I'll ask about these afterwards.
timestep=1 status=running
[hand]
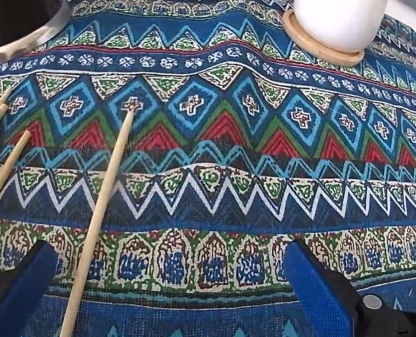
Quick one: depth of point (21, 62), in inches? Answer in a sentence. The camera is 6.5 in from point (21, 62).
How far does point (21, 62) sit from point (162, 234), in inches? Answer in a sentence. They're about 6.5 in apart.
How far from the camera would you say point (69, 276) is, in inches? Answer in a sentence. Point (69, 276) sits about 4.1 in away.
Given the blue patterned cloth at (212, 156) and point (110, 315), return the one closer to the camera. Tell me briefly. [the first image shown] Closer: point (110, 315)
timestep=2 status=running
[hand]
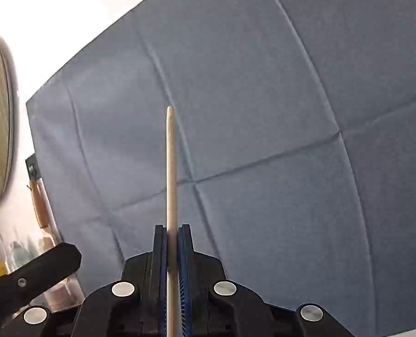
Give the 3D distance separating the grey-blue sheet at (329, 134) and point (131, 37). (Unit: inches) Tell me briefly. ~13.1 in
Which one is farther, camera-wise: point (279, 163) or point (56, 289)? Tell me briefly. Looks like point (56, 289).
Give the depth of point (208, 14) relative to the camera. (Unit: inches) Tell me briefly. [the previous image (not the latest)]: Estimated at 8.6 in.
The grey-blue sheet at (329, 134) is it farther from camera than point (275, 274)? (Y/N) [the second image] N.
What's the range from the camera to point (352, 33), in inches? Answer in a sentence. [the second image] The camera is 11.1 in from point (352, 33).
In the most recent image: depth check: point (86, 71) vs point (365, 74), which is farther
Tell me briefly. Looks like point (86, 71).
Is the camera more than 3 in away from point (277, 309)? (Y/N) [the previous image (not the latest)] Y.
